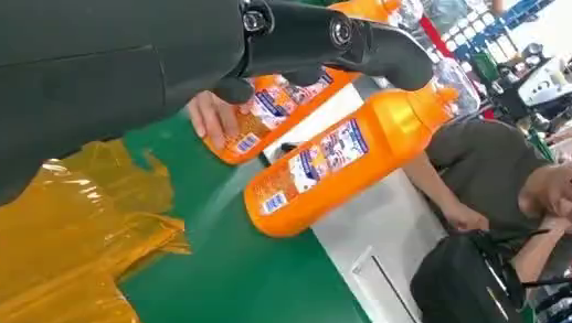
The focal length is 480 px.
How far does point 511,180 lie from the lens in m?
1.175

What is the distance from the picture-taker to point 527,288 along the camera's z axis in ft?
3.022

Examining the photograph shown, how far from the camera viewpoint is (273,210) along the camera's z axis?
1.918 ft

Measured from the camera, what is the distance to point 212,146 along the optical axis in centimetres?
61.6

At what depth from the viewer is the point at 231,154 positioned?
2.023 ft

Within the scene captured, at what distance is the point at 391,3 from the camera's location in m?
0.517
